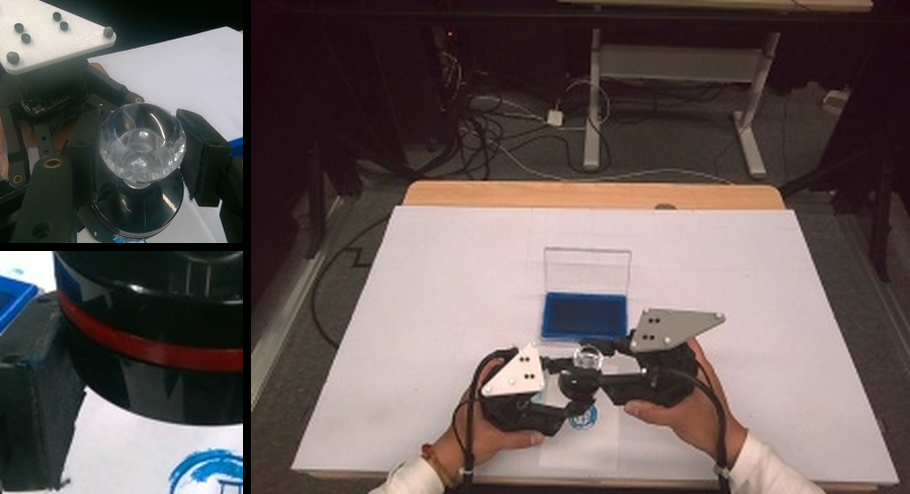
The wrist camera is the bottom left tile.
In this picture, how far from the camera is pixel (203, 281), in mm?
66 mm
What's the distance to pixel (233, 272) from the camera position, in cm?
6.7 cm
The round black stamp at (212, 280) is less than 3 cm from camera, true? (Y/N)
N
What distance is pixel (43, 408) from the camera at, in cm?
7.6 cm
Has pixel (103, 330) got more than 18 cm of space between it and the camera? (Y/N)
N
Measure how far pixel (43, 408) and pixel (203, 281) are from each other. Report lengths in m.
0.034 m
